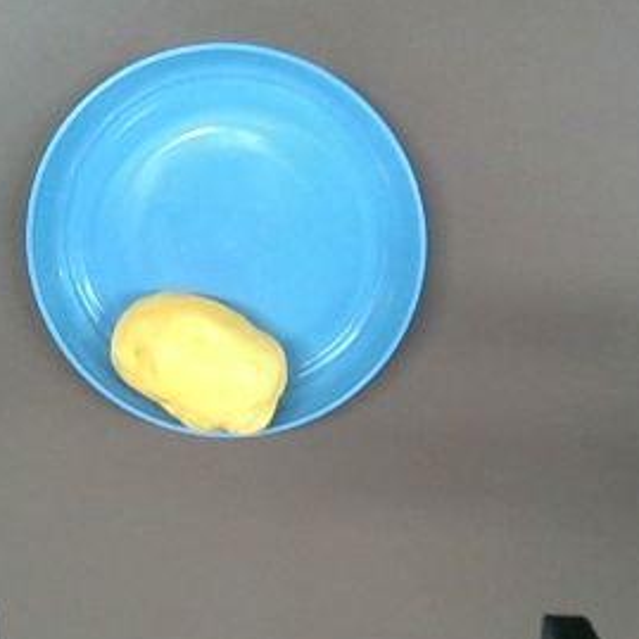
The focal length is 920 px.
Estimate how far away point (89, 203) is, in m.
0.471
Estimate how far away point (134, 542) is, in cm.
51.5
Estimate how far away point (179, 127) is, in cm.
46.8
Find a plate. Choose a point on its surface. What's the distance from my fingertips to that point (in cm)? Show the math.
Where the fingertips would meet: pixel (277, 633), depth ≈ 16.4 cm
Plate: pixel (224, 169), depth ≈ 47.4 cm
Forward = object depth − fingertip depth = 47.4 − 16.4 = 31.0 cm
Right of the fingertips ≈ -4.8 cm
Down from the fingertips ≈ -12.6 cm
Total distance = √(forward² + right² + down²) = √(31.0² + (-4.8)² + (-12.6)²) = 33.8 cm
